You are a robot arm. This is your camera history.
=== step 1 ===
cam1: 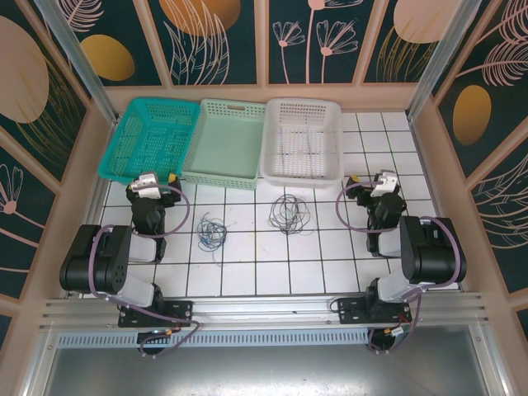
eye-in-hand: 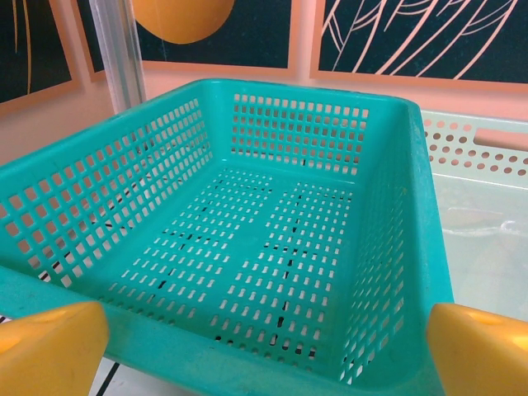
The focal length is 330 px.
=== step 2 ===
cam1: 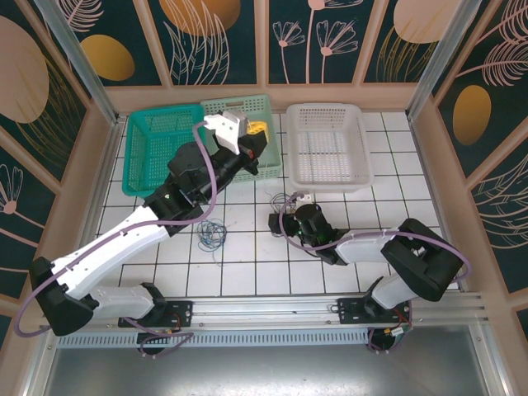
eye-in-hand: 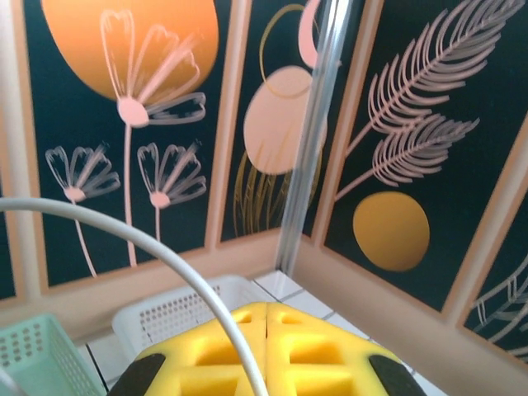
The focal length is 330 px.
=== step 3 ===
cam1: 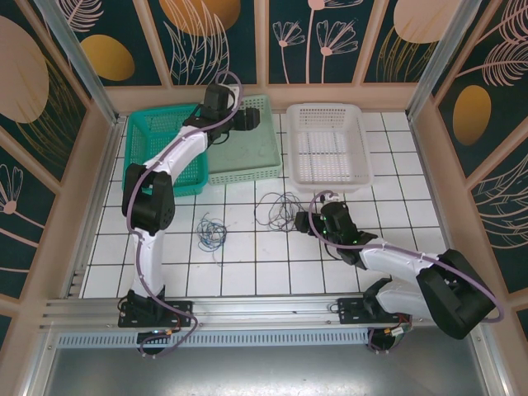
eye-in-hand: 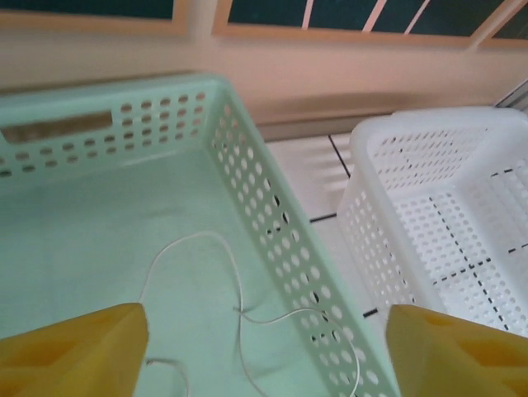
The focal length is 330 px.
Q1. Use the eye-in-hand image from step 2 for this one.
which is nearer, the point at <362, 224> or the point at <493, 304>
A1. the point at <493, 304>

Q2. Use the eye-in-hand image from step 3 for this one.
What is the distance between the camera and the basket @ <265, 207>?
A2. 26.0 centimeters

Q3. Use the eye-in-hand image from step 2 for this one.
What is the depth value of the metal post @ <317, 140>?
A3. 81.6 centimeters

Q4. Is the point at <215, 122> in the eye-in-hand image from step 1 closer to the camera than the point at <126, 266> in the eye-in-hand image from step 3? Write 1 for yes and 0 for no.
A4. 0

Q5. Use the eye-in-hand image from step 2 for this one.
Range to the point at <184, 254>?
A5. 71.4 centimeters

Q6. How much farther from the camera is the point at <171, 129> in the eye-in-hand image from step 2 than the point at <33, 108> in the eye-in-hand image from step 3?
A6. 38.0 centimeters

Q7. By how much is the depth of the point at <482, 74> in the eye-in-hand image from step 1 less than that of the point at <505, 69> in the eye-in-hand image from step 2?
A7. 12.0 centimeters

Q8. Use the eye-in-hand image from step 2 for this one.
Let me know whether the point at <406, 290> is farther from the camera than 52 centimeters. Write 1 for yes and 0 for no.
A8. 1

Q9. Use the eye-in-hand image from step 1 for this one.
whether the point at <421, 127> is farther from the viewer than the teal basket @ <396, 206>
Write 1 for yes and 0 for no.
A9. 1

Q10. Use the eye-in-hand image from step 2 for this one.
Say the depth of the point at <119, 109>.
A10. 51.4 centimeters

